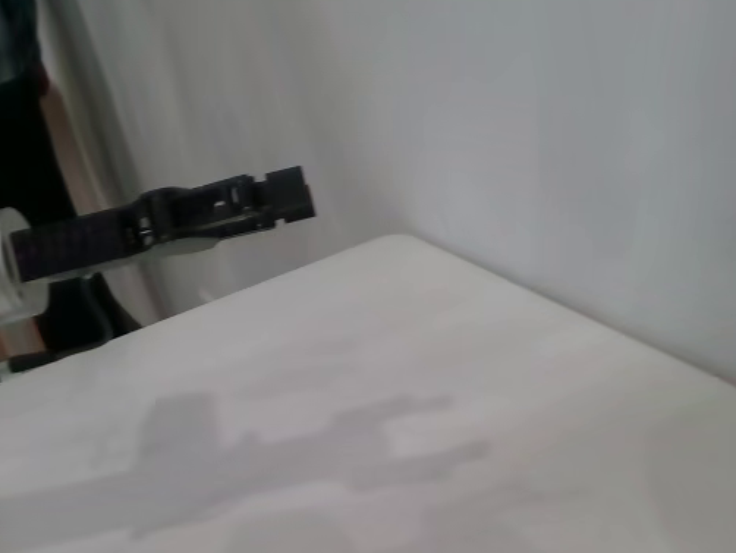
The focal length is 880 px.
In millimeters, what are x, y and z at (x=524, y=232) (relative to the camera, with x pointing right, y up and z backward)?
(116, 33, -661)

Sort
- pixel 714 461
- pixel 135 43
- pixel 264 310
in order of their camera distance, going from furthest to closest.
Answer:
1. pixel 135 43
2. pixel 264 310
3. pixel 714 461

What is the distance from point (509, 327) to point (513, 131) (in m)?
0.14

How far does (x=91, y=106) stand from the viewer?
5.104ft

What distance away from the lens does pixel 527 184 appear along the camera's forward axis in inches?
25.07

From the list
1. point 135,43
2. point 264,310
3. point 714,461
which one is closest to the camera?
point 714,461

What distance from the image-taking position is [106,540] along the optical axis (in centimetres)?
52.0

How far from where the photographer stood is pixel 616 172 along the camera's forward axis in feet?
1.82

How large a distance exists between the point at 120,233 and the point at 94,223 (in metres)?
0.01

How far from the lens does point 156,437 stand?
598 mm

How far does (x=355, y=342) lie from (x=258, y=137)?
0.42 m

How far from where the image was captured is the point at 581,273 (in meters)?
0.62

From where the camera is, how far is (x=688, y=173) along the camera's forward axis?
507 mm

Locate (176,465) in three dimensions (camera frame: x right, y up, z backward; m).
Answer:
(-0.121, -0.120, -0.564)

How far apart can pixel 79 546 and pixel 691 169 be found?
1.349ft

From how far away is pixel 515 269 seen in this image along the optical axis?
69.2cm

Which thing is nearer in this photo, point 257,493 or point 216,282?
point 257,493

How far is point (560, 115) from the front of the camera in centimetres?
57.8

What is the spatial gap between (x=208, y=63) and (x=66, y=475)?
23.44 inches

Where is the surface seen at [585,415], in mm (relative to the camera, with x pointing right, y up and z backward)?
(129, -82, -531)

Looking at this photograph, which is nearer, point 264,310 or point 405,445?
point 405,445

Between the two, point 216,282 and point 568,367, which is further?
point 216,282

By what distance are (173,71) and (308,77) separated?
0.37 metres
